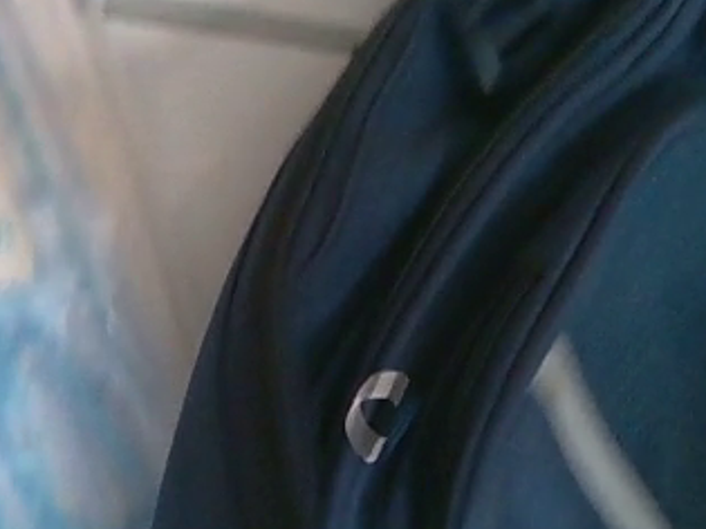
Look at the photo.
Q: Could you estimate how far the surface at <189, 36> is from the camera, in cm? Answer in a sentence.
A: The surface at <189, 36> appears at a camera distance of 22.0 centimeters.
Q: Looking at this photo, would you say the surface at <70, 418> is nearer to the camera than the surface at <514, 415>?
A: No.
Q: Am I right that the surface at <417, 297> is closer to the camera than the surface at <626, 122>, or not?
A: Yes.
Q: What's the camera depth reading for the surface at <527, 301>, in cm? Answer in a sentence.
A: The surface at <527, 301> lies at roughly 16.7 centimeters from the camera.
Q: Using depth, how far is the surface at <417, 297> from the surface at <626, 122>, in cm? Answer in a sentence.
A: A string stretched from the surface at <417, 297> to the surface at <626, 122> would measure 6.8 centimeters.
